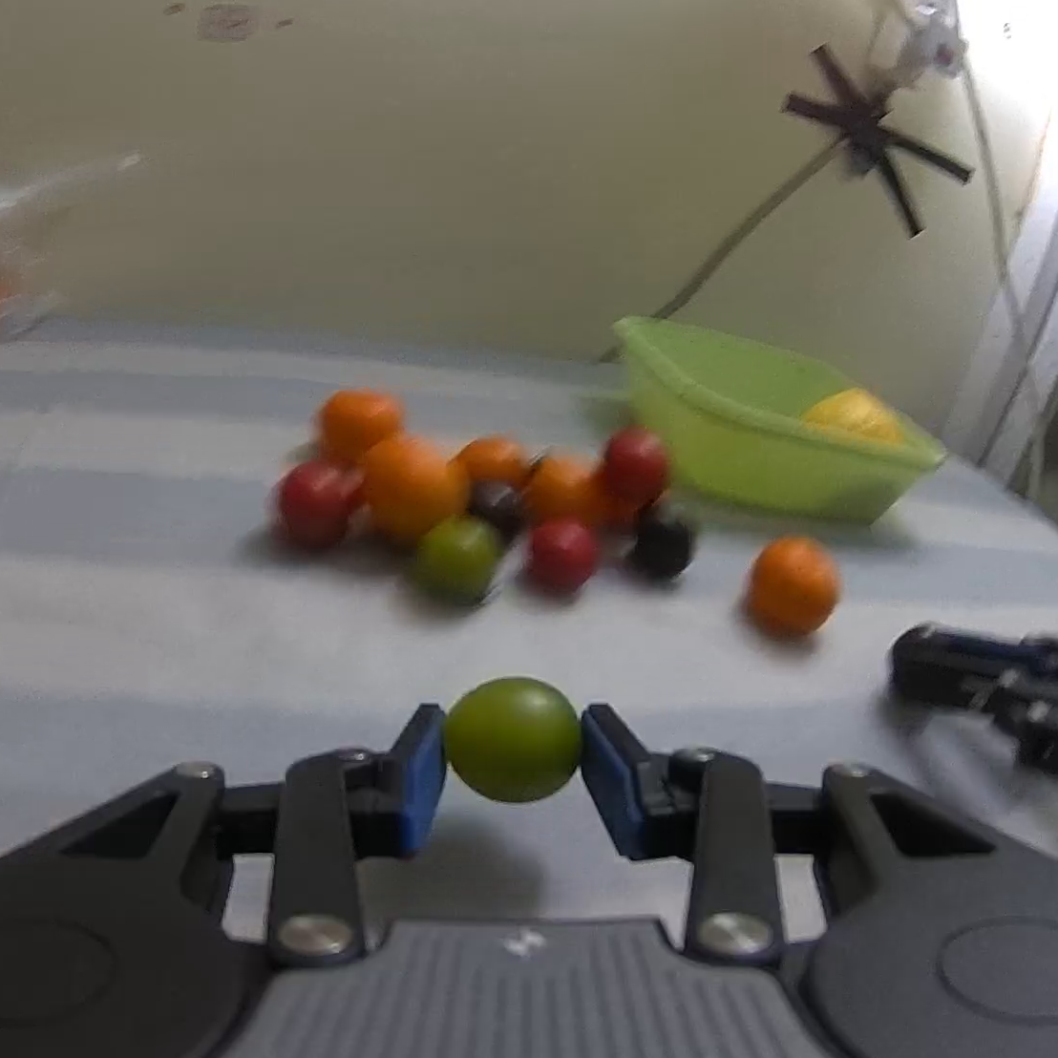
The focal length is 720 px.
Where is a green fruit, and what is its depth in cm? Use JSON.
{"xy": [515, 734], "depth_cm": 13.7}
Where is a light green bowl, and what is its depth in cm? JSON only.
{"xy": [743, 411], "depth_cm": 32.3}
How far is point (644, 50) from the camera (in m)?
0.421
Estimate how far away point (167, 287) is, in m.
0.442
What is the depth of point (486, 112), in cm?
43.1
